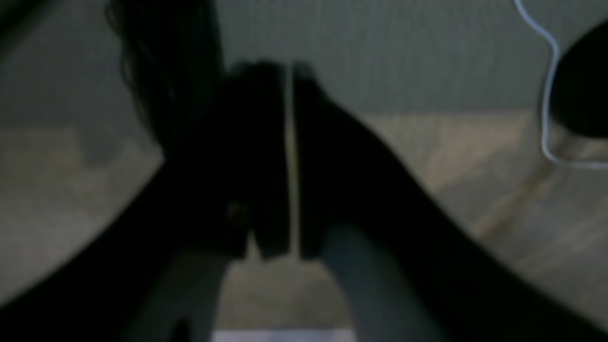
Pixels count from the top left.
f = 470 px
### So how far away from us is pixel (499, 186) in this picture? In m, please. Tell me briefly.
Pixel (499, 186) lies at roughly 0.862 m from the camera.

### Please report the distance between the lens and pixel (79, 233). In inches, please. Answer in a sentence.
From where the picture was taken, pixel (79, 233) is about 34.5 in away.

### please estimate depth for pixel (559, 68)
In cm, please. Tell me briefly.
The range from the camera to pixel (559, 68) is 69.3 cm.

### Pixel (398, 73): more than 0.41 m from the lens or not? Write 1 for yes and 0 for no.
1

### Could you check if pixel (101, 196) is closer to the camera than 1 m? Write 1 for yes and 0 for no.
1

